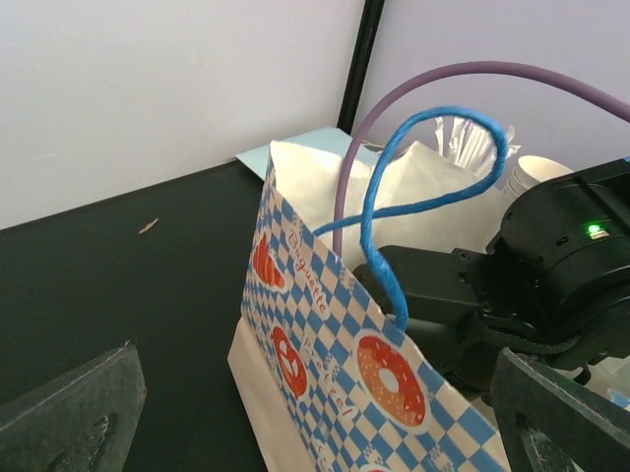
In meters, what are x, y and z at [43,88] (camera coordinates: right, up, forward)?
(-0.349, 0.192, 0.490)

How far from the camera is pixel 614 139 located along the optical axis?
0.60 metres

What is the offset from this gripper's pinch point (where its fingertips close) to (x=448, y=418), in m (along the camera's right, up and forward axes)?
(0.054, -0.042, 0.064)

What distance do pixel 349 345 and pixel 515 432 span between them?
121mm

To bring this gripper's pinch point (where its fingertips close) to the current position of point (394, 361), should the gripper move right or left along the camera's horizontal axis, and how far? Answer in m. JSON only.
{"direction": "right", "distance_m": 0.035}

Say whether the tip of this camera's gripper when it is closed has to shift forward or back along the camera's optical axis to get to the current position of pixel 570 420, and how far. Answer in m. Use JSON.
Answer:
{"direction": "back", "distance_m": 0.029}

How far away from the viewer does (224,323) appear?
1.597 ft

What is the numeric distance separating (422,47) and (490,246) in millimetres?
664

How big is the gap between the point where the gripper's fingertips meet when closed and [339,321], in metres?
0.11

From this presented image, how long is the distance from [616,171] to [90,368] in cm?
23.6

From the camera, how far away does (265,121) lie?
0.79m

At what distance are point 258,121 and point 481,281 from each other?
26.04 inches

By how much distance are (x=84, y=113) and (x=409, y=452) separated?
0.59 metres

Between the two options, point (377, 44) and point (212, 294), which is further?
point (377, 44)

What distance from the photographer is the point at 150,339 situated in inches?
17.77

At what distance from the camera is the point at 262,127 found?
0.80 meters

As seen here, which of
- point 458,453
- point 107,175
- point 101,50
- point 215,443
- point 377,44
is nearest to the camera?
point 458,453

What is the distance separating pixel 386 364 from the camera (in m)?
0.18

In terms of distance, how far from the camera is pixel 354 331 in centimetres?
19.6

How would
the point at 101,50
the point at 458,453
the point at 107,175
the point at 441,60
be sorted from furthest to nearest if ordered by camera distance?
1. the point at 441,60
2. the point at 107,175
3. the point at 101,50
4. the point at 458,453

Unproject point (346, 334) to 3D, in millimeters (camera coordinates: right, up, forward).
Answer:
(16, -50, 201)

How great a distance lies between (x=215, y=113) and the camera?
696 millimetres

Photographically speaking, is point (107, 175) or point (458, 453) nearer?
point (458, 453)

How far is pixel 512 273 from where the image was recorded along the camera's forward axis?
0.722 feet

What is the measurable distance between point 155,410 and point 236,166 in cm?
47.9

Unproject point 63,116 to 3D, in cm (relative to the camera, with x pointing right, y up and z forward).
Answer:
(-34.6, 16.7, 52.3)

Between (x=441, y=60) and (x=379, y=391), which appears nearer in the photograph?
(x=379, y=391)
